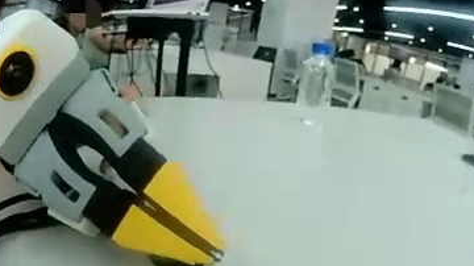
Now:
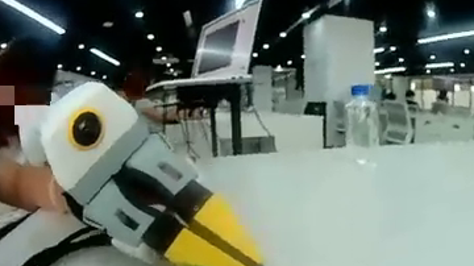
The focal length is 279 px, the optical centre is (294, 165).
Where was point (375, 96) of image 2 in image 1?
[331, 54]
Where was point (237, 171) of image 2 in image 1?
[181, 117]
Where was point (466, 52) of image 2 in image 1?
[430, 29]
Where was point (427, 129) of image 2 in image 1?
[374, 95]
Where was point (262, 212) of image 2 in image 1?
[206, 172]
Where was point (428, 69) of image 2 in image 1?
[387, 36]
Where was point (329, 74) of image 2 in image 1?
[287, 22]
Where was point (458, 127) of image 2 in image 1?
[407, 99]
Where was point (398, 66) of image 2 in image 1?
[357, 27]
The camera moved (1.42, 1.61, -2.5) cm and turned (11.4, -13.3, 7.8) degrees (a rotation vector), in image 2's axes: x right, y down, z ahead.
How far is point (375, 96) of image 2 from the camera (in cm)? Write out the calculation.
In image 1: (331, 54)
Lens distortion: too large to triangulate
Estimated depth ≈ 409.0 cm
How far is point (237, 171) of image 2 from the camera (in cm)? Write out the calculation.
In image 1: (181, 117)
Lens distortion: too large to triangulate
Estimated depth ≈ 44.5 cm
